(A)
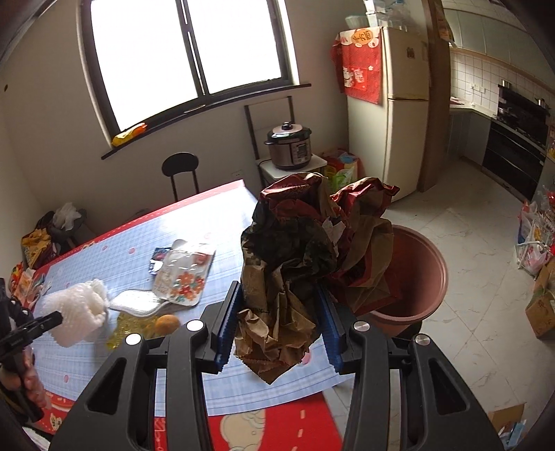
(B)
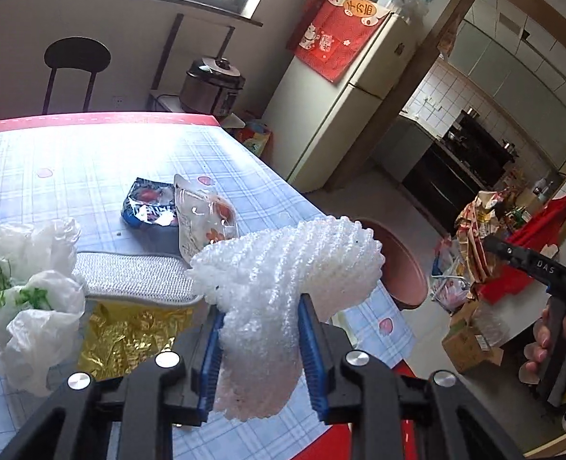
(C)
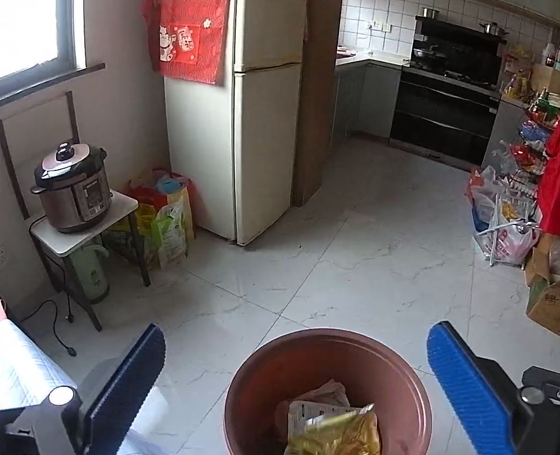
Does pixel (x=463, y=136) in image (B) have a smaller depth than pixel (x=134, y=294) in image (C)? no
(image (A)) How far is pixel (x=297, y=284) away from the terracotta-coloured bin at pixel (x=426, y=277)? ~49.6 centimeters
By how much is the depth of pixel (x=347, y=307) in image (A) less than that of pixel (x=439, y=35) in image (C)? 243.9 centimeters
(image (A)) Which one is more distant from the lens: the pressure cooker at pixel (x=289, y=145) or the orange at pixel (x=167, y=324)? the pressure cooker
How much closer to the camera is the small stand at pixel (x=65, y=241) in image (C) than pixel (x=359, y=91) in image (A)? 20.8 centimeters
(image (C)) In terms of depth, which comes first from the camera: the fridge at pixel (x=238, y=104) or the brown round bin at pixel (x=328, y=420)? the brown round bin
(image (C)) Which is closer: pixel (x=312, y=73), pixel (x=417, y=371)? pixel (x=417, y=371)
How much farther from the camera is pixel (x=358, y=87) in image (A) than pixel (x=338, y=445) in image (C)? 78.6 centimeters
